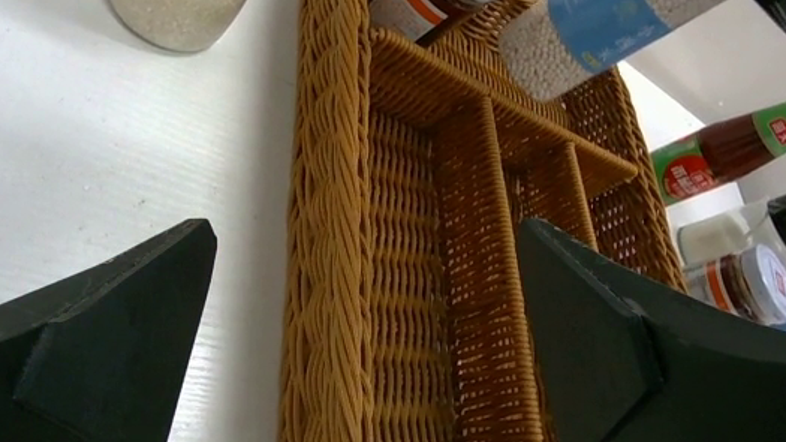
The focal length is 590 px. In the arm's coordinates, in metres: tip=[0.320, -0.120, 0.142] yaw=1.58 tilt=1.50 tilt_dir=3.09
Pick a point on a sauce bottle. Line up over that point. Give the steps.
Sauce bottle: pixel (723, 152)
Going straight down, the gripper lands at: (164, 350)
Error right in the image ≈ 0.391 m
Error up in the image ≈ 0.213 m
Image right, in the arm's axes = (cos(yaw), sin(yaw)) = (cos(1.58), sin(1.58)) = (-0.009, 1.000)
Image up, in the arm's axes = (-sin(yaw), cos(yaw)) = (-1.000, -0.009)
Move = error right × image right + error up × image up = 0.391 × (-0.009, 1.000) + 0.213 × (-1.000, -0.009) = (-0.217, 0.389) m
Goal = tip + move = (0.320, -0.120) + (-0.217, 0.389) = (0.103, 0.269) m
Distance to move = √((-0.217)² + 0.389²) = 0.445 m
Lined up already (within 0.02 m)? 0.445 ≥ 0.02, so no
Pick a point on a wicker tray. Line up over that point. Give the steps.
Wicker tray: pixel (413, 417)
Going straight down, the gripper lands at: (164, 350)
Error right in the image ≈ 0.125 m
Error up in the image ≈ -0.011 m
Image right, in the arm's axes = (cos(yaw), sin(yaw)) = (cos(1.58), sin(1.58)) = (-0.009, 1.000)
Image up, in the arm's axes = (-sin(yaw), cos(yaw)) = (-1.000, -0.009)
Move = error right × image right + error up × image up = 0.125 × (-0.009, 1.000) + (-0.011) × (-1.000, -0.009) = (0.010, 0.125) m
Goal = tip + move = (0.320, -0.120) + (0.010, 0.125) = (0.330, 0.005) m
Distance to move = √(0.010² + 0.125²) = 0.125 m
Lined up already (within 0.02 m)? 0.125 ≥ 0.02, so no
